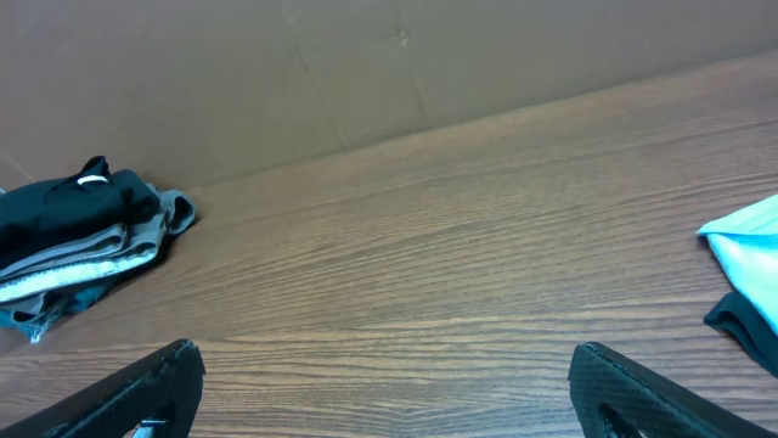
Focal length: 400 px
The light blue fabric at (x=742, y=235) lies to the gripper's right.
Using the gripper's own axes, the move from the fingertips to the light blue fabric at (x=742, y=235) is 24.8 cm right, 5.4 cm down and 17.3 cm forward.
